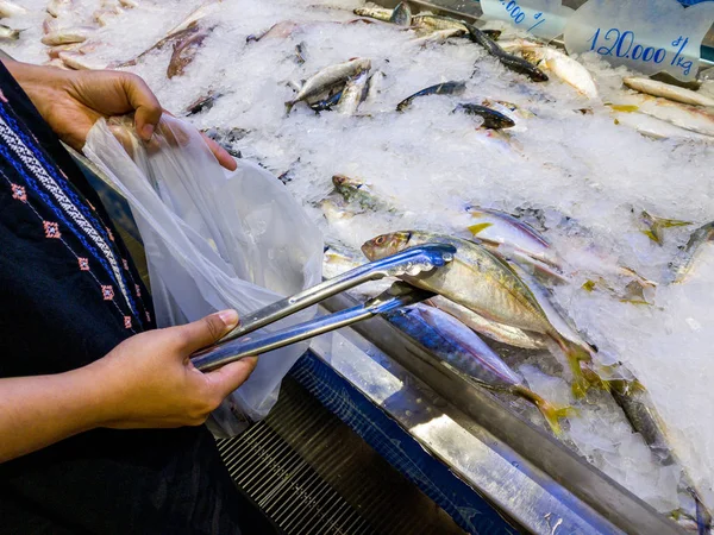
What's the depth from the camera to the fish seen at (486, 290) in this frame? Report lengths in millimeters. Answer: 492 millimeters or so.
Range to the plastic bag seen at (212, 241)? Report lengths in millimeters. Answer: 526 millimeters.
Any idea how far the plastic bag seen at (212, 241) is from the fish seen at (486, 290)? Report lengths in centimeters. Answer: Best guess: 25.4 centimeters.
